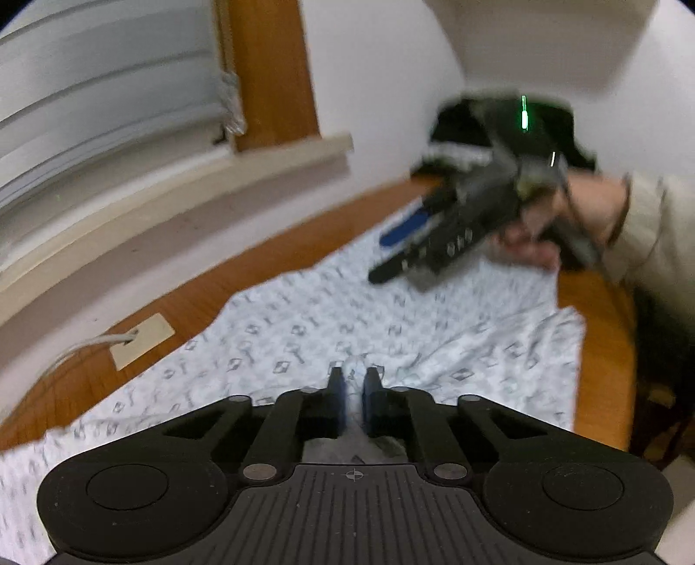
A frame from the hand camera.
So which is further, the wooden table at <608, 370> or the surface at <375, 516>?
Answer:
The wooden table at <608, 370>
how far is the white garment at <304, 330> from the black bag at <500, 126> in real life
Answer:
8.3 inches
What's the depth of the surface at <167, 240> in this frame?
Answer:
12.4 inches
From the camera, how far is the surface at <295, 205>?
Answer:
17.4 inches
The surface at <375, 516> from the wooden table at <608, 370>, distance?
Answer:
8.5 inches
What is the depth value of the black bag at <500, 126>?
Answer:
7.8 inches
Distance of the white garment at <304, 330> from the lens?
Answer:
9.2 inches
The surface at <278, 378> — depth?
Answer:
7.7 inches
